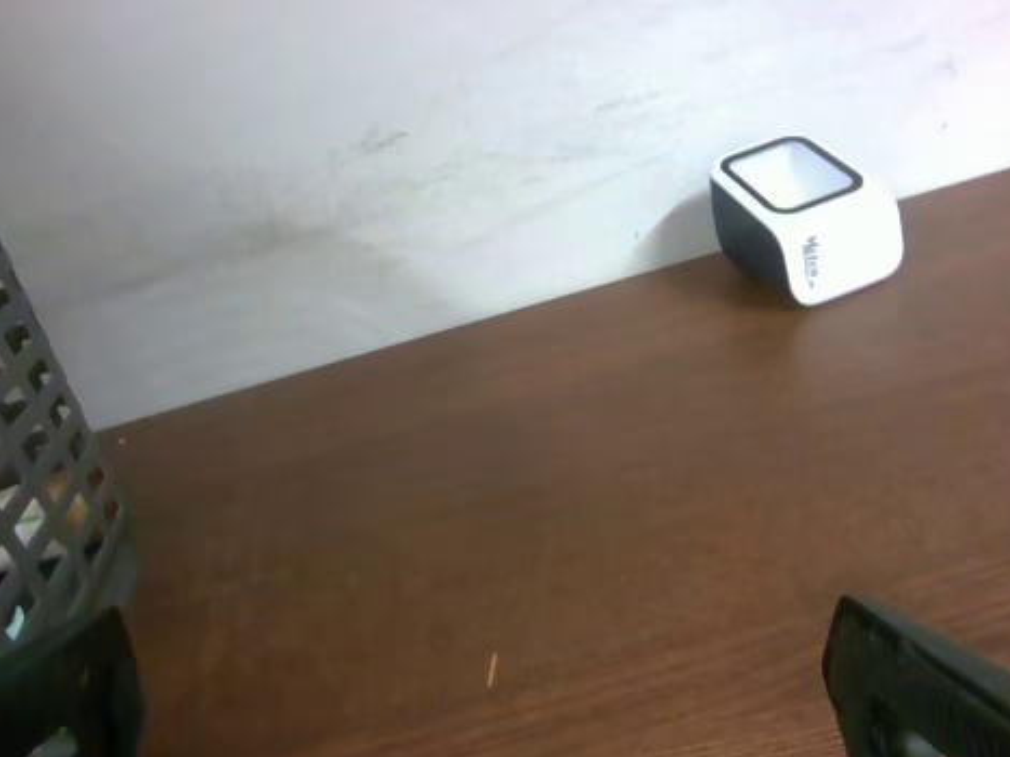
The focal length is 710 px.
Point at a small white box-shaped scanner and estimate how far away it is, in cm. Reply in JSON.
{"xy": [807, 217], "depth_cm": 47.8}
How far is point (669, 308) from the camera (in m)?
0.562
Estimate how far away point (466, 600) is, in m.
0.355
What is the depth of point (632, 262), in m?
0.628
